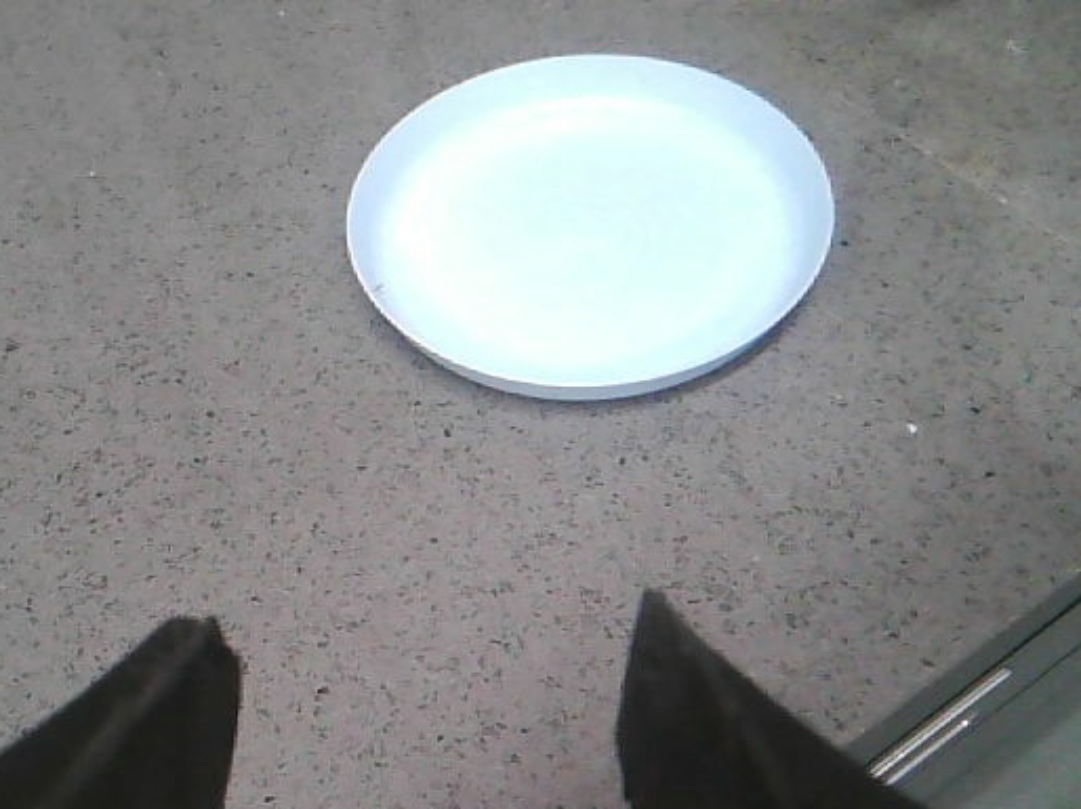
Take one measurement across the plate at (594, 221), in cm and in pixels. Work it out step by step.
Actual span ≈ 18.2 cm
Edges: (345, 227), (833, 227)
Span in pixels = 833 - 345 = 488 px
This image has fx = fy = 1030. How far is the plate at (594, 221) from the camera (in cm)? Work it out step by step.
Distance from the camera = focal length * actual span / span in pixels = 1030 * 18.2 / 488 = 38.4 cm
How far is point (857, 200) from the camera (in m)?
0.41
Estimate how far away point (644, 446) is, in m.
0.35
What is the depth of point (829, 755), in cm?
8.7
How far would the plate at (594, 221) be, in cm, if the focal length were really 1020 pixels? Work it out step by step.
Distance from the camera = focal length * actual span / span in pixels = 1020 * 18.2 / 488 = 38.0 cm
